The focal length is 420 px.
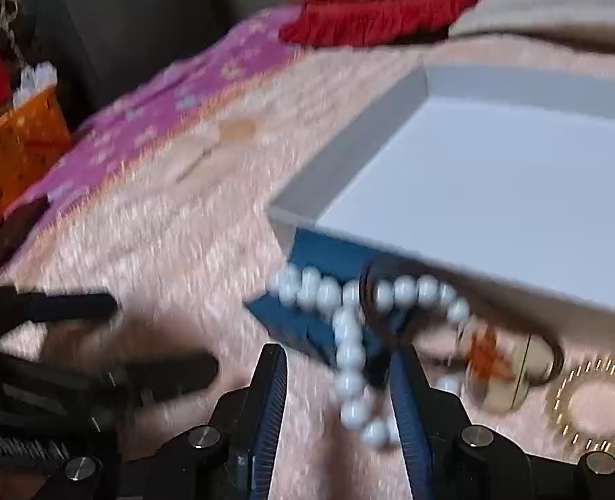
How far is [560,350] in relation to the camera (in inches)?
5.21

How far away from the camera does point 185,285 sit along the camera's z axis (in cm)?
23.5

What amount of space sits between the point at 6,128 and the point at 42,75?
0.107 m

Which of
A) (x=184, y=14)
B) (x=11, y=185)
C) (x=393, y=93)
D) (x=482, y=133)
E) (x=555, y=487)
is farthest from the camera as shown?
(x=184, y=14)

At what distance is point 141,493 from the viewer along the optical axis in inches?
2.49

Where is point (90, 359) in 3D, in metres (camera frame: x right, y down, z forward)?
(-0.125, 0.062, 0.211)

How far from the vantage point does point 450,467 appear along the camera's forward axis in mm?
67

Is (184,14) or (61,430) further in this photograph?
(184,14)

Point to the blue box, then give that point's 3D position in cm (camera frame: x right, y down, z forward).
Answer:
[320, 320], at (0.5, 2.6, 15.3)

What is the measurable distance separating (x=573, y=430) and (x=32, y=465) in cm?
17.1

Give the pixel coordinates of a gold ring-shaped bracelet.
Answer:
(600, 405)

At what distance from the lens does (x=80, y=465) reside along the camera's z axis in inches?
2.56

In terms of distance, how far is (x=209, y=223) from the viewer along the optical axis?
0.269m

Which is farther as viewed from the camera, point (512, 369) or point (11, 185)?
point (11, 185)

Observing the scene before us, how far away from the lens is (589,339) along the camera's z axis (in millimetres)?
127

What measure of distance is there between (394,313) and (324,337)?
27 mm

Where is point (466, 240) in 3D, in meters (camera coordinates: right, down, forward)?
(0.079, -0.005, 0.195)

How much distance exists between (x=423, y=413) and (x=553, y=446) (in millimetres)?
71

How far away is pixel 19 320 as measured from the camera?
16.7cm

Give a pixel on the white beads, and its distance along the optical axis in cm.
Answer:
(350,361), 12.7 cm
